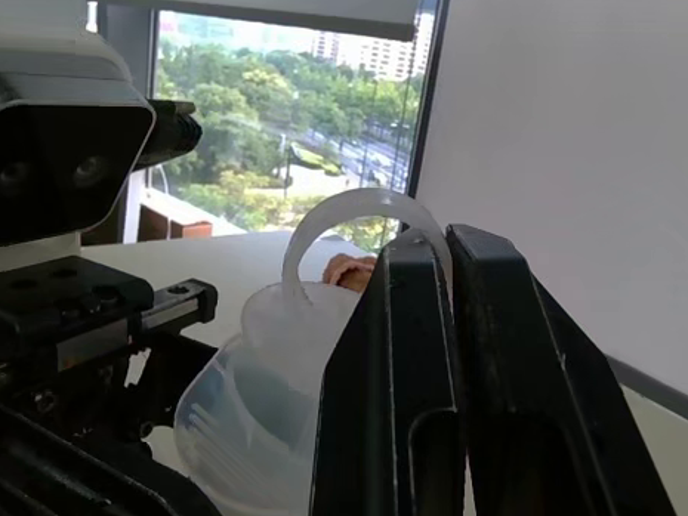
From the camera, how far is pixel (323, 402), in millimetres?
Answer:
approx. 67mm
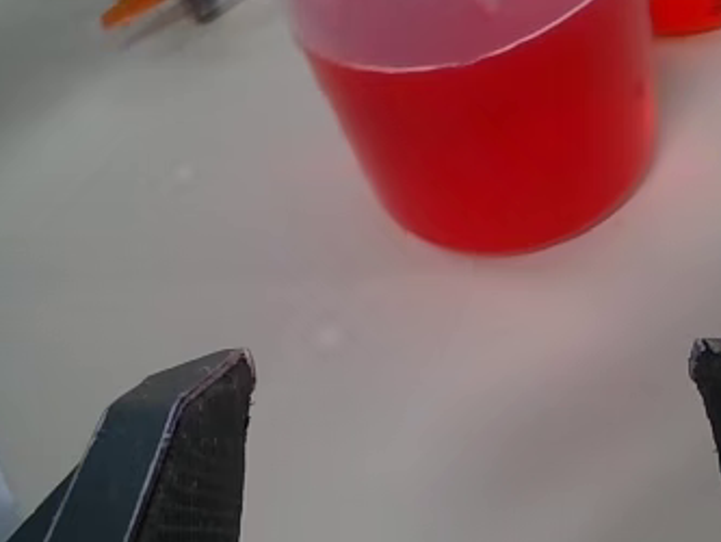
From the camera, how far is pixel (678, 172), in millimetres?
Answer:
approx. 227mm
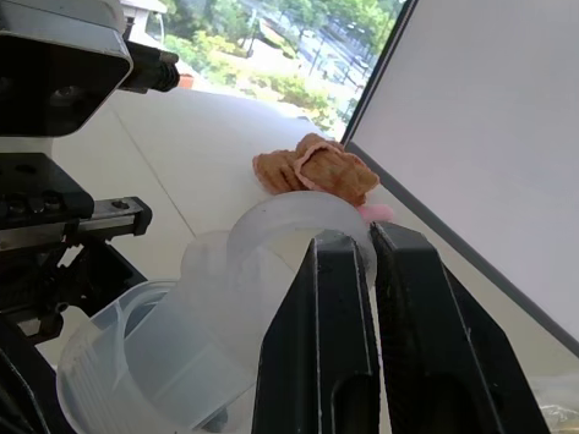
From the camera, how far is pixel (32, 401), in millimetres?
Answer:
approx. 101mm
